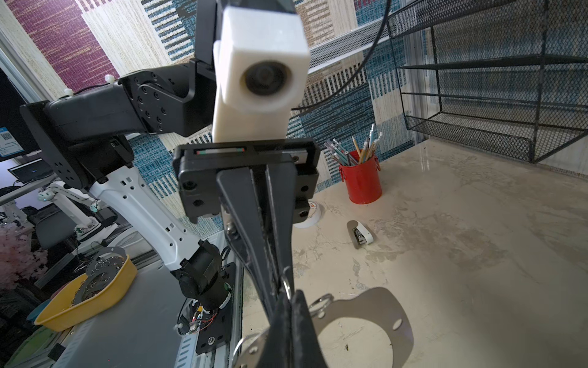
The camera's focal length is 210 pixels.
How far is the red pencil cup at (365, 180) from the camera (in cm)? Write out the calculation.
True span ≈ 8.4 cm
Edges: (346, 186), (378, 177)
Span in the image = sqrt((378 - 346)^2 + (186 - 177)^2) = 33 px
Distance from the camera = focal length * true span / span in the image = 210 * 8.4 / 33 = 53.5 cm
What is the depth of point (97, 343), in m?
0.528
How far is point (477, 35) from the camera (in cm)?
48.7
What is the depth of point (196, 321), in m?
0.454
